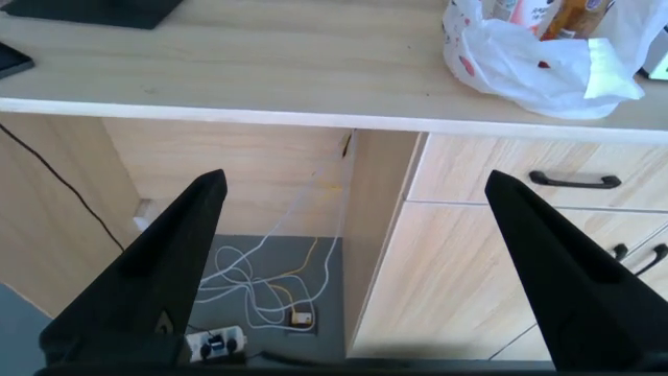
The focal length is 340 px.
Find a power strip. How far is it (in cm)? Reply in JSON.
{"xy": [231, 333], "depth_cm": 112.4}
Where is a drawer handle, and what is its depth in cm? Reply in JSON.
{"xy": [611, 181], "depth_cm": 48.4}
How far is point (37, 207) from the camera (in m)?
0.761
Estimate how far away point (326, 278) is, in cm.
126.0
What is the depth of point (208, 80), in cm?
42.3
